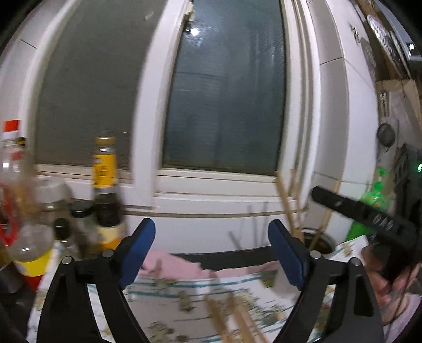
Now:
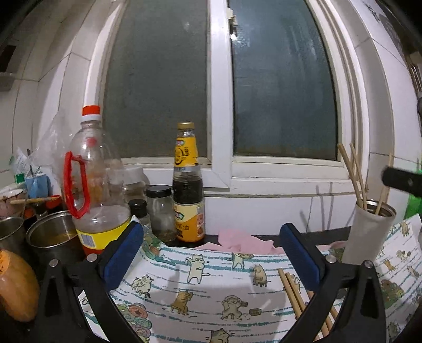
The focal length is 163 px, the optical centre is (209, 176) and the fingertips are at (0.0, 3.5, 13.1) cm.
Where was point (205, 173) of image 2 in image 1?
[127, 190]
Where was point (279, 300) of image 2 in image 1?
[204, 327]
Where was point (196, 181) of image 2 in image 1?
[113, 204]
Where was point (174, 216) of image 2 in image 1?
[97, 236]
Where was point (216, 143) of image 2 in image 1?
[139, 157]
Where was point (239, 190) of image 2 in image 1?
[163, 209]
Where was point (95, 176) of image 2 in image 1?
[19, 197]
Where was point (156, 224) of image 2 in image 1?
[82, 241]
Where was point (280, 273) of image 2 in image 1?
[205, 298]
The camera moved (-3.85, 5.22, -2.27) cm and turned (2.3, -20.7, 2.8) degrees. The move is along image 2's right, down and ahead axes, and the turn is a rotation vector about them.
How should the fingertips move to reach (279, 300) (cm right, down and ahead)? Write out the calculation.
In image 1: (204, 327)
Lens distortion: too large to triangulate
Depth by eye ≈ 16.5 cm
Right of the camera ≈ 9.9 cm
Down from the camera ≈ 17.6 cm
From the fingertips = (right, down, depth) - fingertips = (9.9, 17.6, 16.5) - (0.0, 3.5, 13.1) = (9.9, 14.1, 3.4) cm
Between the fingers? no
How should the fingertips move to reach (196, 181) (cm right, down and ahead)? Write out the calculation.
In image 1: (113, 204)
Lens distortion: too large to triangulate
Depth by eye ≈ 30.1 cm
Right of the camera = (x - centre x) × depth / focal length = (196 - 209) × 30.1 / 163 = -2.4 cm
Down from the camera = (y - centre y) × depth / focal length = (181 - 176) × 30.1 / 163 = 0.9 cm
From the fingertips = (right, down, depth) - fingertips = (-2.4, 0.9, 30.1) - (0.0, 3.5, 13.1) = (-2.4, -2.6, 17.0) cm
Between the fingers? no
